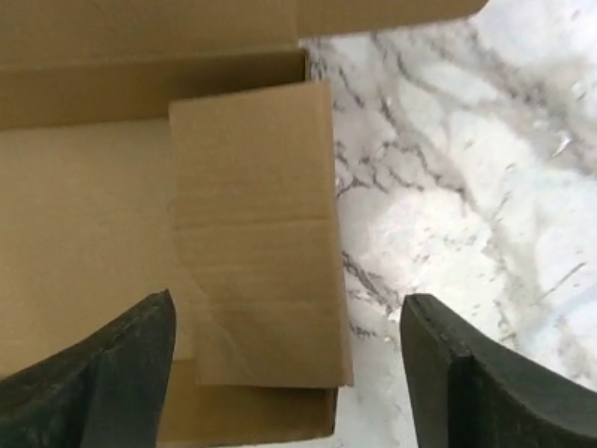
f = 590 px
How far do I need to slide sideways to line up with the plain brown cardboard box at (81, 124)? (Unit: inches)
3.0 inches to the left

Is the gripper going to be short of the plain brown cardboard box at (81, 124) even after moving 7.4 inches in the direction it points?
no

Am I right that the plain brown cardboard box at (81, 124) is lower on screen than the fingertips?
no

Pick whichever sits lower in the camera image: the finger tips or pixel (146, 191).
the finger tips

